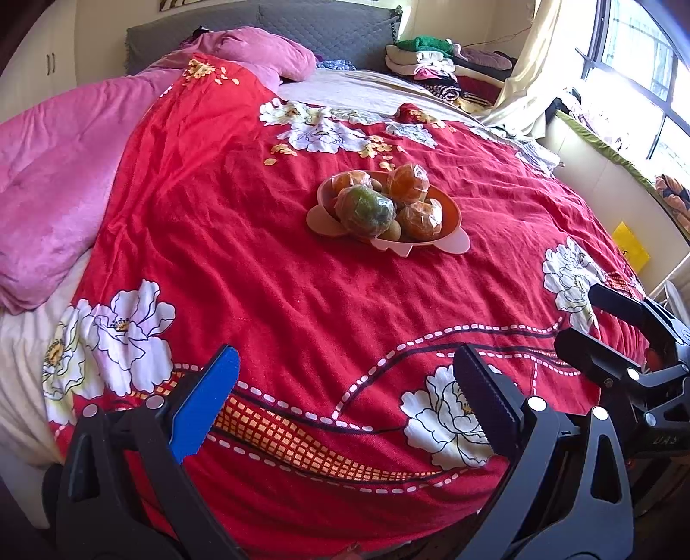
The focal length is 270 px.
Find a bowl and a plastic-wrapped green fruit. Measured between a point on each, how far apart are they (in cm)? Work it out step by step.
Bowl: at (322, 220), depth: about 24.1 cm
Plastic-wrapped green fruit: at (365, 213), depth: about 21.6 cm
Offset across the image: about 3.8 cm
Depth offset = 24.1 - 21.6 = 2.5 cm
Distance = sqrt(offset across the image^2 + depth offset^2) = sqrt(3.8^2 + 2.5^2) = 4.5 cm
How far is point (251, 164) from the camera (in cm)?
30.7
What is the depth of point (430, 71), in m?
1.256
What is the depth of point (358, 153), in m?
0.358
